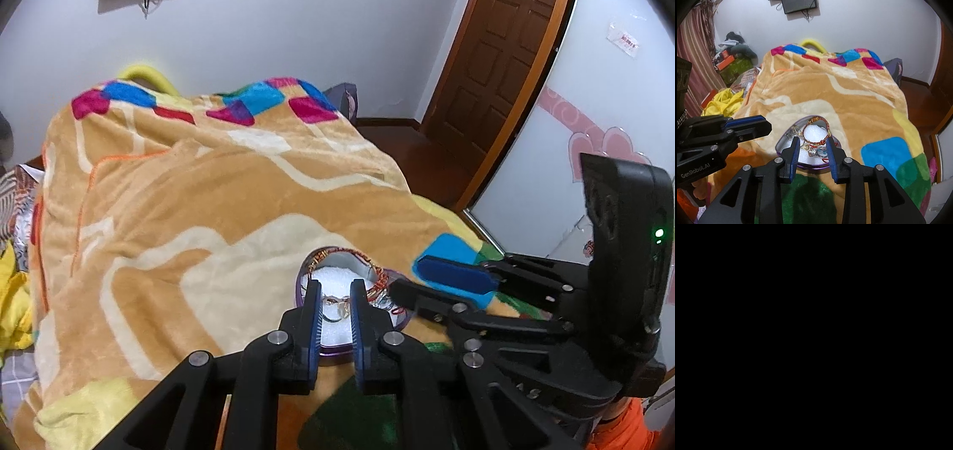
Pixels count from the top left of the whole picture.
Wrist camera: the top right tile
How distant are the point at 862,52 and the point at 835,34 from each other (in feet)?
2.494

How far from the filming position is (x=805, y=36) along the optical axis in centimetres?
109.4

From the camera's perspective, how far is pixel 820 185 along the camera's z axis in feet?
0.408

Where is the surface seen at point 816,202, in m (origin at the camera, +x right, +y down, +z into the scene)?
(0.007, 0.123, 0.109)

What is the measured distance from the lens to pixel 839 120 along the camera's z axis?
0.687 feet

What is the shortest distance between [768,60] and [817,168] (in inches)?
24.72

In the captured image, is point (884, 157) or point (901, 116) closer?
point (884, 157)

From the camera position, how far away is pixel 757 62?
1486mm

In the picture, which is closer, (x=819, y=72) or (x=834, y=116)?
(x=834, y=116)

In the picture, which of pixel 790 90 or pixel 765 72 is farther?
pixel 765 72

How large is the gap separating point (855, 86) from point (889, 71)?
3.653ft

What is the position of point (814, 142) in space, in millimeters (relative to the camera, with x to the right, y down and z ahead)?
(5, 45, 167)

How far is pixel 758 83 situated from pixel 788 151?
53.3cm

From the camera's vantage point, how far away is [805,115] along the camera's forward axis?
238 millimetres

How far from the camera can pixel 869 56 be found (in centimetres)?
49.0

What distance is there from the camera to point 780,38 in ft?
3.738

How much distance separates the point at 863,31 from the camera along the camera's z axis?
2.817ft
